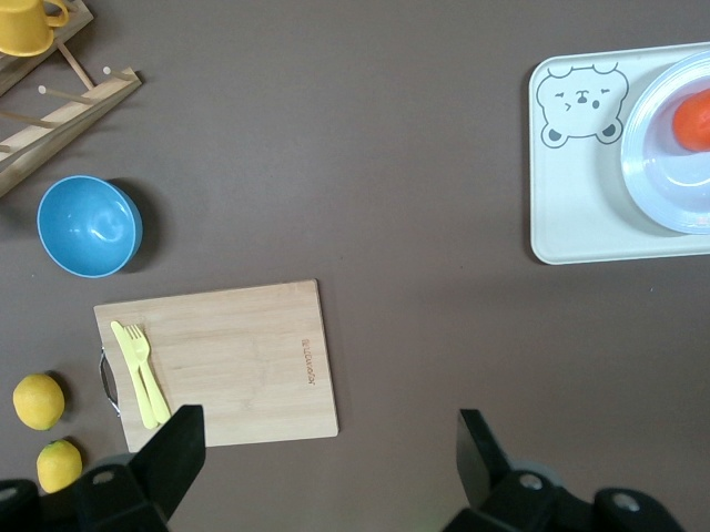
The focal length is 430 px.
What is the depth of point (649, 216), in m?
0.566
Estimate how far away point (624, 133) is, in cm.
55.0
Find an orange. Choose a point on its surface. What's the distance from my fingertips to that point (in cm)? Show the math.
Where the fingertips would meet: at (331, 433), depth ~ 16.4 cm
Orange: at (693, 119), depth ~ 50.6 cm
Ahead = object depth - fingertip depth = 50.6 - 16.4 = 34.2 cm
Right of the fingertips ~ 40.8 cm
Down from the fingertips ~ -24.2 cm
Straight-line distance = sqrt(ahead**2 + right**2 + down**2) = sqrt(34.2**2 + 40.8**2 + (-24.2)**2) = 58.5 cm
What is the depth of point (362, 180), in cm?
58.2
